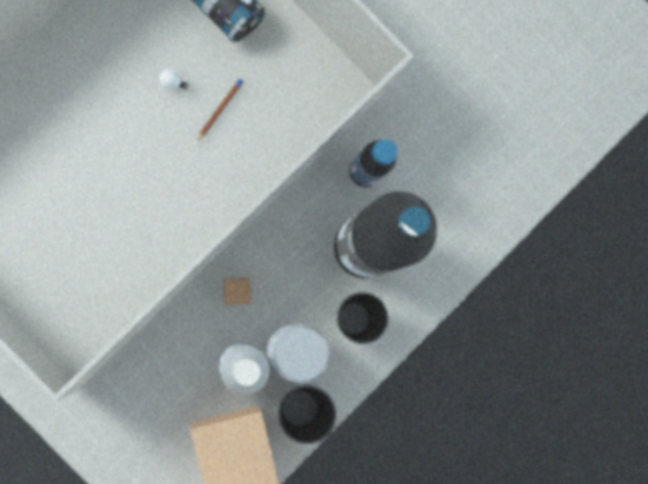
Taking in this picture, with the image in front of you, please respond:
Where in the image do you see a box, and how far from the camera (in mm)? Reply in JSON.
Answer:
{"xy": [235, 459], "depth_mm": 1112}

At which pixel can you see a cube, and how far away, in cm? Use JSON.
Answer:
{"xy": [237, 291], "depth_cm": 119.3}

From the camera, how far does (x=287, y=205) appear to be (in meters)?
1.248

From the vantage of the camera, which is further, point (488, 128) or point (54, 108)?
point (488, 128)

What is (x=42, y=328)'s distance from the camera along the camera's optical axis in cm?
118.5

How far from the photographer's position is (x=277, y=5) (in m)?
1.270

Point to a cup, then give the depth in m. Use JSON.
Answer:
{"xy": [362, 318], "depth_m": 1.242}

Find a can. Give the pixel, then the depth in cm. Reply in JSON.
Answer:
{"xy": [299, 353], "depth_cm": 112.0}

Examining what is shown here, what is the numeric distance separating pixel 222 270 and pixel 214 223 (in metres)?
0.065

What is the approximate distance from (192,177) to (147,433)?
357 millimetres

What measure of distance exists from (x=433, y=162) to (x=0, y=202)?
60.3 centimetres

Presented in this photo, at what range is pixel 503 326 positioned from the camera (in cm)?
204.8

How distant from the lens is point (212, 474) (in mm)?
1106

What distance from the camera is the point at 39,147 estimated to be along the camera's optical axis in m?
1.208

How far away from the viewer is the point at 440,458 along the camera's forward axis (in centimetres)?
200.0

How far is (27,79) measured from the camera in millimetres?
1215

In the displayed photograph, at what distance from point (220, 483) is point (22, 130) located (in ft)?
1.791

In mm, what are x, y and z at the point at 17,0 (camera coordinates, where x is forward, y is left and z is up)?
(1108, 382, 301)

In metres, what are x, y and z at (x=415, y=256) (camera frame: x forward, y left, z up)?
(1.011, -0.103, -0.017)
